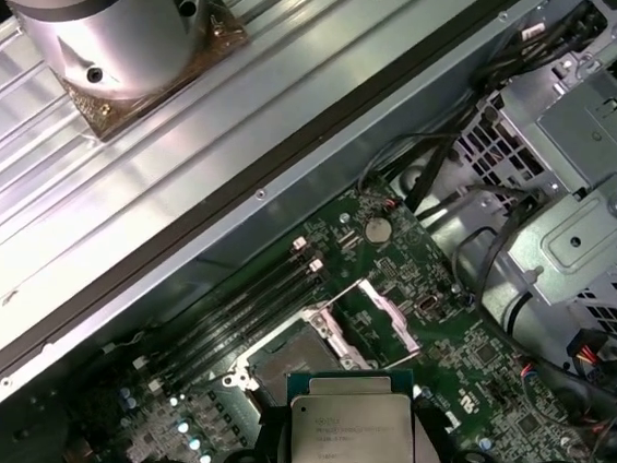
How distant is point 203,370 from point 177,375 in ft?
0.07

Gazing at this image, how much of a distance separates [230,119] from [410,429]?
0.31 m

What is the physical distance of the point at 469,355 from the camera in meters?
0.32

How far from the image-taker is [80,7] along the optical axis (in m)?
0.29

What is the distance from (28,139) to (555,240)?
0.43 meters

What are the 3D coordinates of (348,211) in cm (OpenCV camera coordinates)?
(3.2, -1.6, 34.0)

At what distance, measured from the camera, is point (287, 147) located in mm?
194

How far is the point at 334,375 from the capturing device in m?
0.15

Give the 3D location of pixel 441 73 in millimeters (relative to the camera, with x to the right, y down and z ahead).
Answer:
(60, -72, 195)

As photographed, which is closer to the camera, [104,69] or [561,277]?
[561,277]

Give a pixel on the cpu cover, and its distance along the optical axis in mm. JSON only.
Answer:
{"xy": [336, 331], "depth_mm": 318}

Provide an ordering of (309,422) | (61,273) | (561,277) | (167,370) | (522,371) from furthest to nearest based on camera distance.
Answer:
1. (61,273)
2. (167,370)
3. (522,371)
4. (561,277)
5. (309,422)

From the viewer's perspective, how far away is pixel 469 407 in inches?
12.36

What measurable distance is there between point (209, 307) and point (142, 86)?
0.640 ft

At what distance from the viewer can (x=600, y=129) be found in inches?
9.98

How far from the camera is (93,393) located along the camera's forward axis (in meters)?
0.33

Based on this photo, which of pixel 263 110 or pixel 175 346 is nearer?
pixel 175 346

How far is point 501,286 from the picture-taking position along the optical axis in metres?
0.34
